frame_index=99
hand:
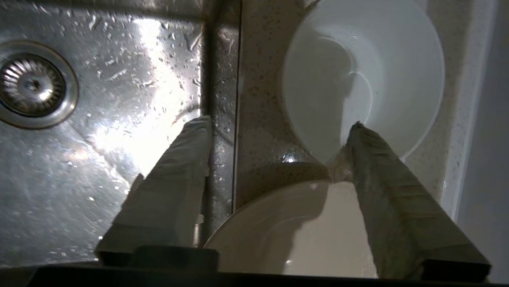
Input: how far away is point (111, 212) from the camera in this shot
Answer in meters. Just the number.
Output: 0.389
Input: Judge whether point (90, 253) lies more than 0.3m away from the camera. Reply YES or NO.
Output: YES
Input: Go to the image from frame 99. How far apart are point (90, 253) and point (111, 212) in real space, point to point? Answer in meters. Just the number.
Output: 0.071
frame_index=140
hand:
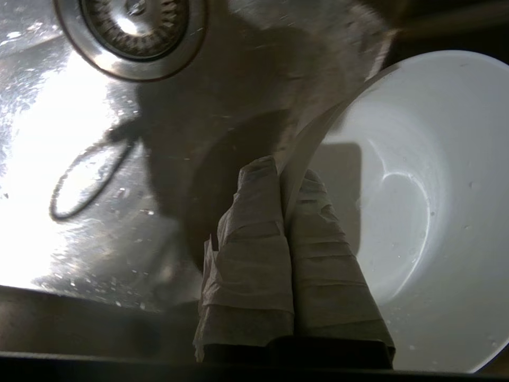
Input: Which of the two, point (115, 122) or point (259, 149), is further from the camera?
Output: point (259, 149)
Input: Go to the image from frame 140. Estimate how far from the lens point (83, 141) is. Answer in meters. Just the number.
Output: 0.310
